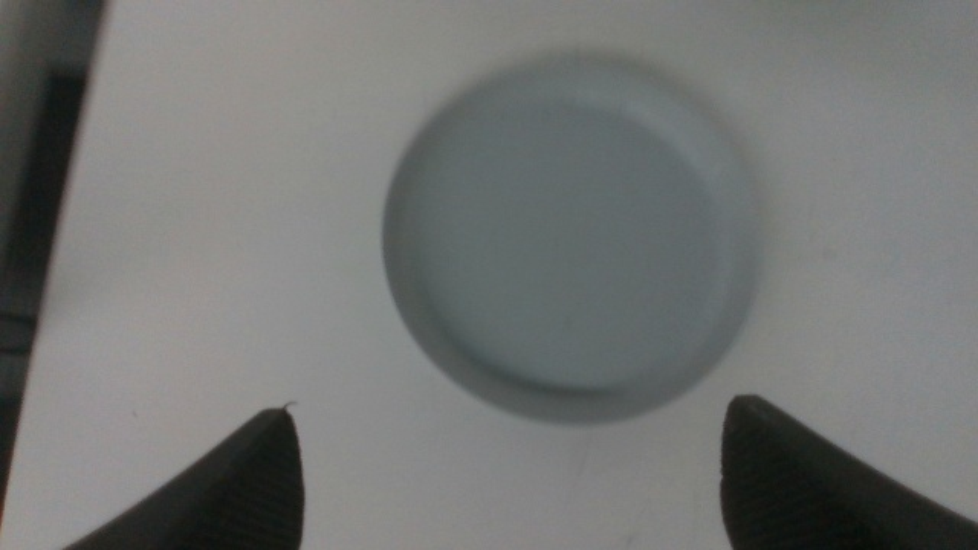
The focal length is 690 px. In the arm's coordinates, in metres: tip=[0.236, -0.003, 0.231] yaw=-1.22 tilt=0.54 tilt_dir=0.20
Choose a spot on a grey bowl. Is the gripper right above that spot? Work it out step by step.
Grey bowl: pixel (569, 251)
Where the gripper would land: (468, 404)
Gap right in the picture ≈ 0.052 m
Gap up in the picture ≈ 0.073 m
Picture right, in the arm's axes = (cos(yaw), sin(yaw)) = (cos(-1.22), sin(-1.22)) = (0.344, -0.939)
Picture up, in the arm's axes = (-sin(yaw), cos(yaw)) = (0.939, 0.344)
Move = gap right × picture right + gap up × picture up = 0.052 × (0.344, -0.939) + 0.073 × (0.939, 0.344) = (0.086, -0.024) m
New position = tip + move = (0.236, -0.003) + (0.086, -0.024) = (0.322, -0.027) m
Distance to move = √(0.086² + (-0.024)²) = 0.089 m
Lined up (within 0.02 m)? 0.089 ≥ 0.02, so no
